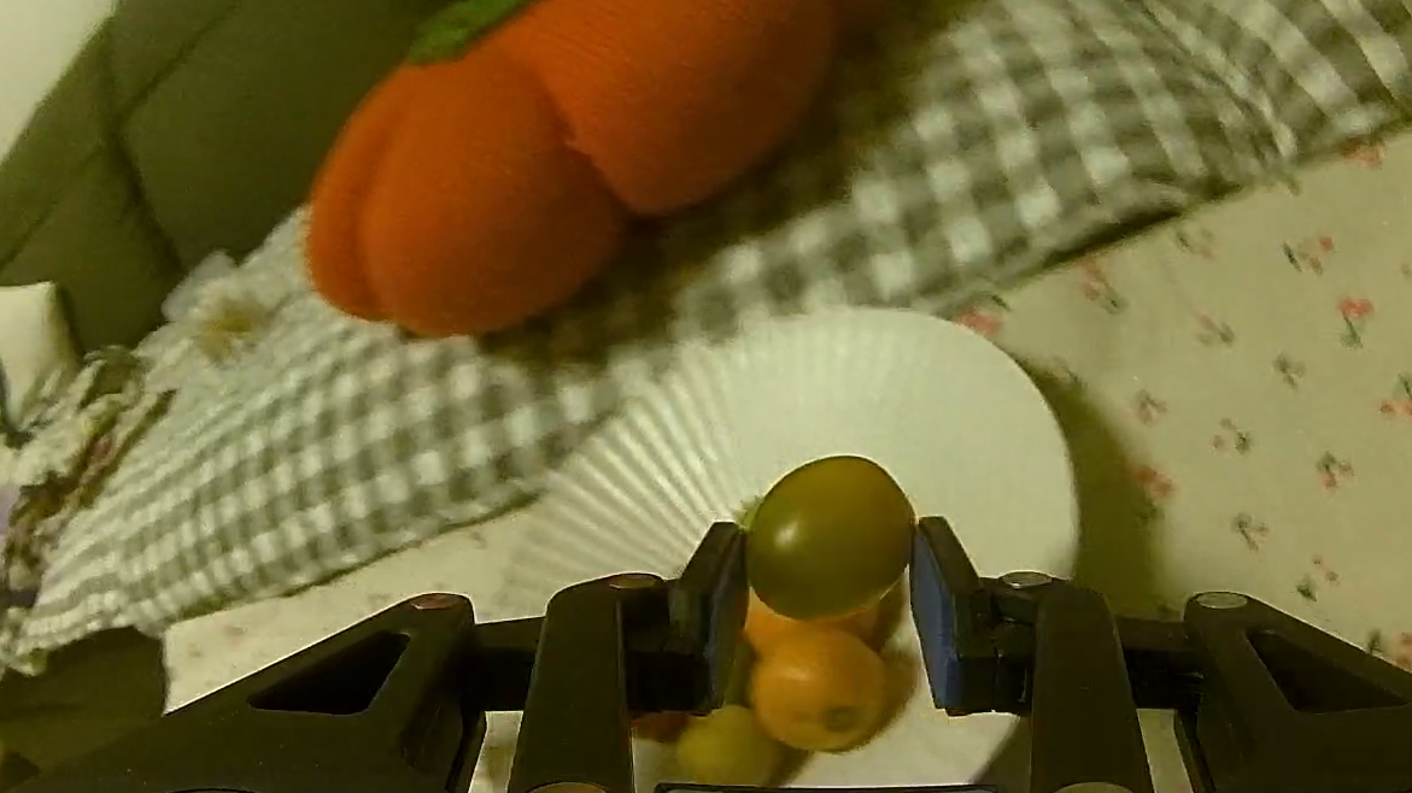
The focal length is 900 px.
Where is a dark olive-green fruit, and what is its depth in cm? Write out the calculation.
Pixel: (830, 536)
Edge pixels: (822, 458), (838, 618)
Apparent span = √((838 - 822)² + (618 - 458)²) = 161 px
Physical span ≈ 2.5 cm
Depth = focal length · physical span / apparent span = 900 · 2.5 / 161 = 14.0 cm
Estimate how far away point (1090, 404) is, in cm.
29.2
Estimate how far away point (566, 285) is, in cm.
37.3
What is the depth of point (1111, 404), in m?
0.289
